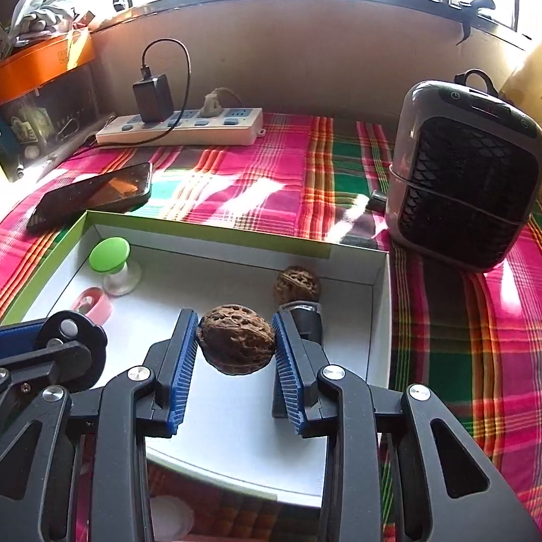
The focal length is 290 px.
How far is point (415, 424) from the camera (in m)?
0.052
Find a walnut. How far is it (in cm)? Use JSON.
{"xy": [235, 340], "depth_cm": 10.2}
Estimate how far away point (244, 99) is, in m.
0.470
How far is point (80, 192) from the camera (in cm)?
31.1
